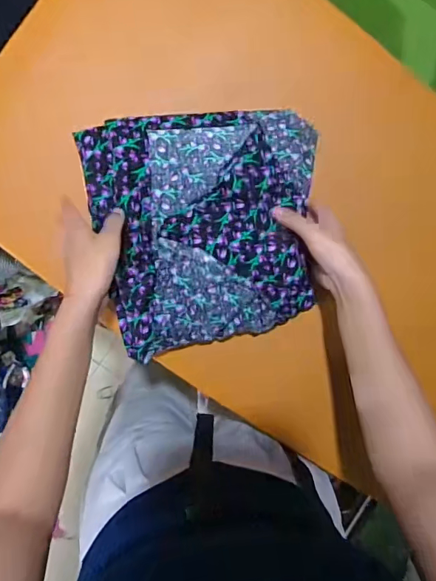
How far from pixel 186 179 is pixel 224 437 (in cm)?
34.7

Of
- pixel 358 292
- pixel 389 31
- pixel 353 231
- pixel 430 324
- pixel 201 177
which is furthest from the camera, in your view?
pixel 389 31

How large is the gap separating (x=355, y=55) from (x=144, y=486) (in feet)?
2.229

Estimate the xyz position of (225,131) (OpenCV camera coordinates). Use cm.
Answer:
(0.9, -18.1, 51.5)

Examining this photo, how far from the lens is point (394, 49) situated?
42.08 inches

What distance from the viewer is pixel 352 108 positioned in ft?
2.385

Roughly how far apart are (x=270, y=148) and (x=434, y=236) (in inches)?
13.45

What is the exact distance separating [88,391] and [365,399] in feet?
3.308

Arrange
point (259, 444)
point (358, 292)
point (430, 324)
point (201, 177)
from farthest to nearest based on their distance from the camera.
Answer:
point (430, 324), point (259, 444), point (201, 177), point (358, 292)

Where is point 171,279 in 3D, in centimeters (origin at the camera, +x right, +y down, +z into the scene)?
(-5.0, -1.2, 48.4)

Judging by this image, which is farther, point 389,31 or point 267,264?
point 389,31

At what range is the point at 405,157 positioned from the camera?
2.286ft

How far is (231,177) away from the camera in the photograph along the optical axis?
1.640 feet

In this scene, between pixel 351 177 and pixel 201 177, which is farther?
pixel 351 177

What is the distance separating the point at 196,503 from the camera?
49.0 cm

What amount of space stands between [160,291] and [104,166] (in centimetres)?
15.3

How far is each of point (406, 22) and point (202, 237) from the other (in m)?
0.832

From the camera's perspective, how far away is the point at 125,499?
0.503 metres

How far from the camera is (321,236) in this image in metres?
0.477

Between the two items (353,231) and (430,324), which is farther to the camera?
(353,231)

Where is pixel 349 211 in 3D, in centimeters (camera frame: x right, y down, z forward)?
(23.3, -13.9, 79.3)

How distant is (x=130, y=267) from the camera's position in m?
0.508

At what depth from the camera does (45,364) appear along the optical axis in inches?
15.57
